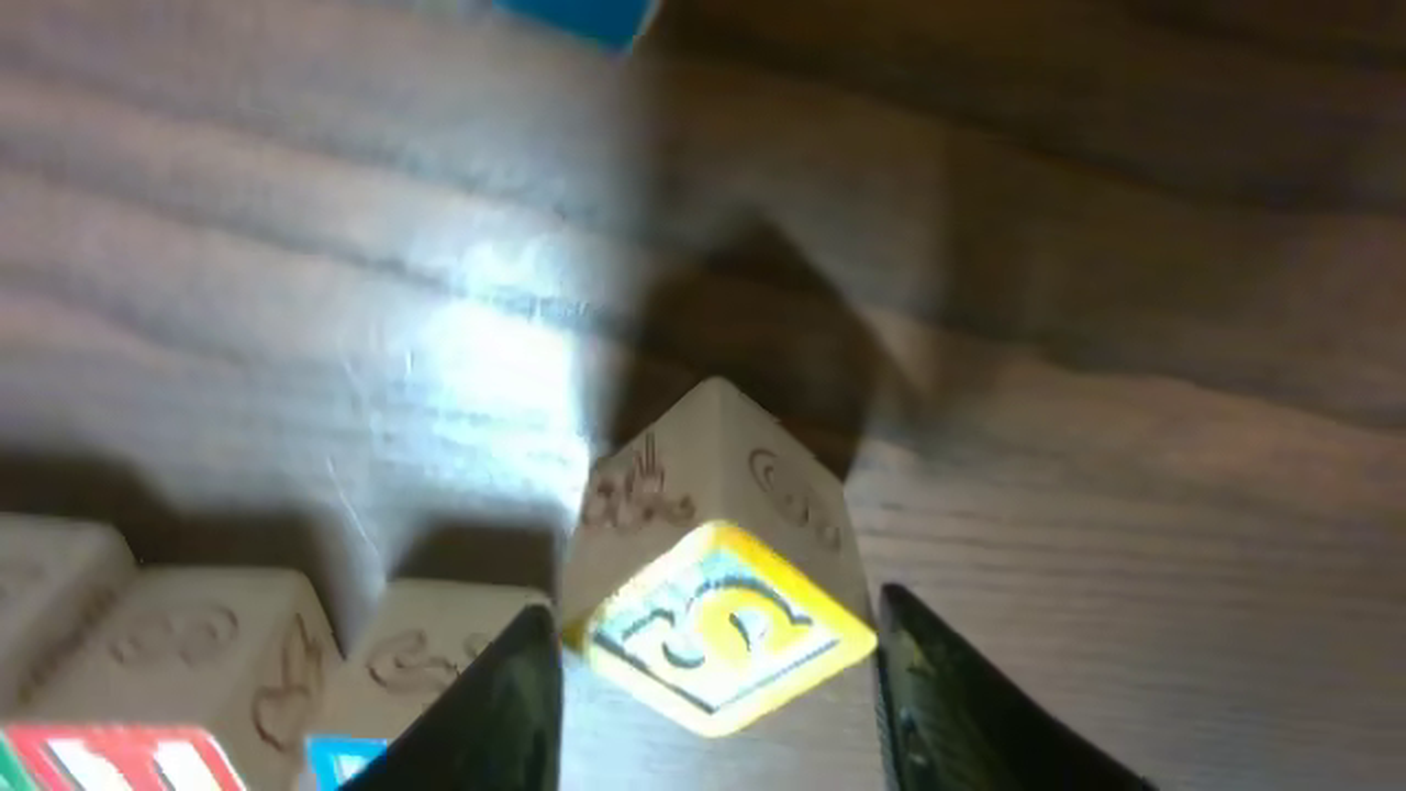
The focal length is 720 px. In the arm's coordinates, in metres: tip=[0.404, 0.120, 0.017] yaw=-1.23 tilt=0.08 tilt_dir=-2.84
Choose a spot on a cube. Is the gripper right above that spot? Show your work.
Cube: pixel (708, 517)
Spot straight below the gripper: (694, 654)
Gap right in the image ≈ 0.001 m
Gap up in the image ≈ 0.025 m
Image right, in the arm's axes = (cos(yaw), sin(yaw)) = (cos(-1.23), sin(-1.23)) = (0.334, -0.942)
Image up, in the arm's axes = (-sin(yaw), cos(yaw)) = (0.942, 0.334)
Move = gap right × image right + gap up × image up = 0.001 × (0.334, -0.942) + 0.025 × (0.942, 0.334) = (0.024, 0.007) m
New position = tip + move = (0.404, 0.120) + (0.024, 0.007) = (0.428, 0.127) m
Length of the move = √(0.024² + 0.007²) = 0.025 m
Lined up (within 0.02 m)? 0.025 ≥ 0.02, so no
